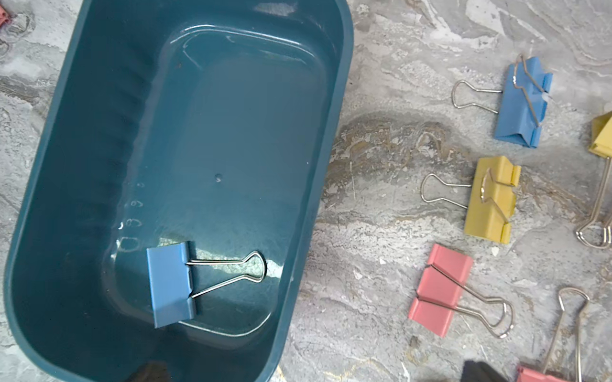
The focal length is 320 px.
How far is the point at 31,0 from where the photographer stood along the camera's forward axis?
0.29m

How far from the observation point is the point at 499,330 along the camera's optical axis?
0.21 metres

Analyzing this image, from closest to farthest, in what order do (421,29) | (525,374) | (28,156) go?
(525,374), (421,29), (28,156)

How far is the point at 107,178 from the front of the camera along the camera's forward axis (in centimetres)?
22.9

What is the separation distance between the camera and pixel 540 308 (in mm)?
210

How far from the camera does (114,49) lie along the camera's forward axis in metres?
0.22

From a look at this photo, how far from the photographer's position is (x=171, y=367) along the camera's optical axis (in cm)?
19.7

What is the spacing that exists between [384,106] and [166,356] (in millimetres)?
218

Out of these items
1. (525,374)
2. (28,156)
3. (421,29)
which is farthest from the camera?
(28,156)

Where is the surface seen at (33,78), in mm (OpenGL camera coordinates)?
(-228, 88, -278)

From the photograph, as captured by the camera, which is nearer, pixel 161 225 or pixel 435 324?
pixel 435 324

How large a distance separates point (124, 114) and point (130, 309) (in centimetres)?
13.1

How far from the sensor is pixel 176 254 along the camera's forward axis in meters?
0.23

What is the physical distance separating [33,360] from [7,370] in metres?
0.12

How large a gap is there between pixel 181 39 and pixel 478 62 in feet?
0.73

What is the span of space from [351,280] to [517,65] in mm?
181

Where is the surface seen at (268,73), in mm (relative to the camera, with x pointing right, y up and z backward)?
(-28, 83, -246)

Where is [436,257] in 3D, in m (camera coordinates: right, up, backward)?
(0.089, -0.042, -0.214)

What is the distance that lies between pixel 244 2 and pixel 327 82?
0.251 ft

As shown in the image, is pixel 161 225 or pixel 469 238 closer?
pixel 469 238

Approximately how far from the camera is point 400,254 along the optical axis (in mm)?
224

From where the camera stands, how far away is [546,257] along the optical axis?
0.697 feet
